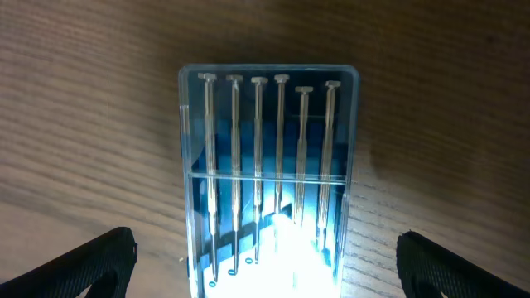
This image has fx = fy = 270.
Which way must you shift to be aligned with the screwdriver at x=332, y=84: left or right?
right

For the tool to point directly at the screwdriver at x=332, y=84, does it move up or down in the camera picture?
up

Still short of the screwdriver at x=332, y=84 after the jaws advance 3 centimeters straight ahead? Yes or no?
yes

